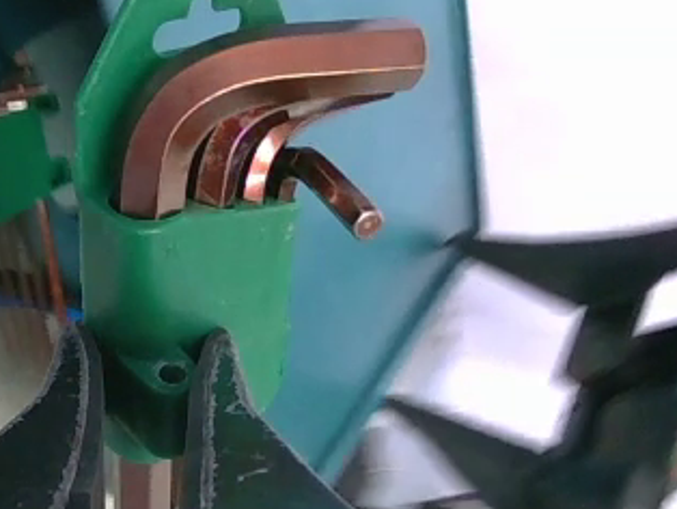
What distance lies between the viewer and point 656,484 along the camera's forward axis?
33.7 centimetres

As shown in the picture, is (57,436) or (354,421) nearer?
(57,436)

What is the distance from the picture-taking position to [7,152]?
0.786ft

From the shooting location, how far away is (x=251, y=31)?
0.123 m

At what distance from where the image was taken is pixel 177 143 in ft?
0.394

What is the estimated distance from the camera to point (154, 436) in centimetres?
9.4

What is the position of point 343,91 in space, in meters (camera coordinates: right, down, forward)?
(0.000, -0.024, 0.128)

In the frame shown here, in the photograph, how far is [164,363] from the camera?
0.413ft

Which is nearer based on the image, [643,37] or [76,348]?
[76,348]

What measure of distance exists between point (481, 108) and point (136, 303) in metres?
0.691

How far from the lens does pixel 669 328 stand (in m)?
0.394

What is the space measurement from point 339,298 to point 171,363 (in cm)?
22.3

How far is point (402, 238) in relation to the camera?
39.6 cm

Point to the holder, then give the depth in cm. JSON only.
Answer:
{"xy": [184, 227], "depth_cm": 12.4}

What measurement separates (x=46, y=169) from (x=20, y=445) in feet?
0.559

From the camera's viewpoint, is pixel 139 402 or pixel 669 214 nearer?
pixel 139 402

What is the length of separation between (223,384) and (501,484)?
0.284 metres

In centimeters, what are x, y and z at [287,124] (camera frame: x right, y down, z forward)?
(-0.8, -2.0, 12.9)
